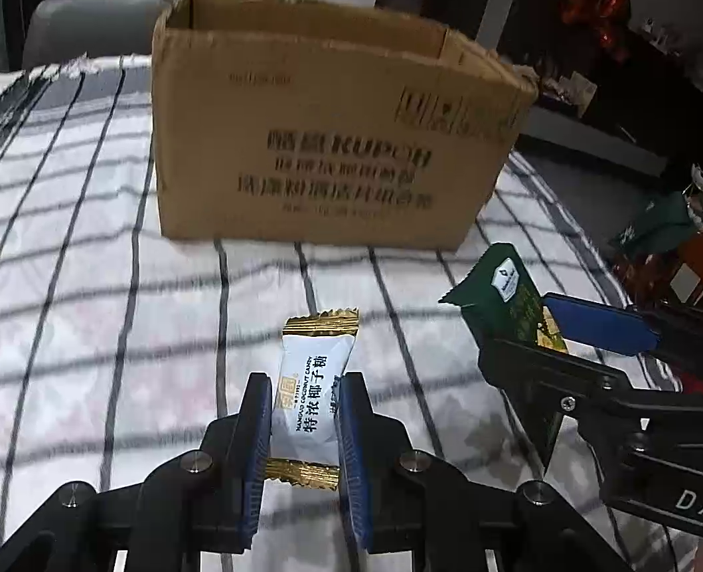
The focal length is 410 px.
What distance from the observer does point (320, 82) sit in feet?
0.648

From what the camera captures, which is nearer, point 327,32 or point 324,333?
point 324,333

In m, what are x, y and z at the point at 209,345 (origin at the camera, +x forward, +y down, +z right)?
(0.224, 0.035, -0.082)

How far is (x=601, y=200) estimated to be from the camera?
7.428 feet

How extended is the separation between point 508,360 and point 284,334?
0.252ft

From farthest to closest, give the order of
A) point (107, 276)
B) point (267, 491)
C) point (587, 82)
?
point (587, 82) → point (107, 276) → point (267, 491)

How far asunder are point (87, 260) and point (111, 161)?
128mm

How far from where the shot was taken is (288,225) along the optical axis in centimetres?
27.7

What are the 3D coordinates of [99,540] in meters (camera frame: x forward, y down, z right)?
(0.058, 0.051, -0.048)

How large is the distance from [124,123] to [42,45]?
14.56 inches

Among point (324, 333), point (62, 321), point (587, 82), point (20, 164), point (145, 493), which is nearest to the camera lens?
point (145, 493)

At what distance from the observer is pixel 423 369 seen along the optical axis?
25.1 centimetres

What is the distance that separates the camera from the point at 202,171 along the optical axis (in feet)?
0.746

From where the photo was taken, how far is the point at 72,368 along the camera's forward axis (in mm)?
188

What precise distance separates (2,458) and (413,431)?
231 mm

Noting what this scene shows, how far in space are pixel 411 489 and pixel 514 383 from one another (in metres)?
0.070

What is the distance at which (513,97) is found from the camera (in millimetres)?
222

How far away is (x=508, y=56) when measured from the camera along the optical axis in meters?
2.139

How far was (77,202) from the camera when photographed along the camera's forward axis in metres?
0.273

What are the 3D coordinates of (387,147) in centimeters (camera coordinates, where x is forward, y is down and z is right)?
(23.9, -8.4, 2.3)

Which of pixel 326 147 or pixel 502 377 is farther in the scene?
pixel 326 147

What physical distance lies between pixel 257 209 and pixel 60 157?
0.233m

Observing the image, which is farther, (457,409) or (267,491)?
(457,409)
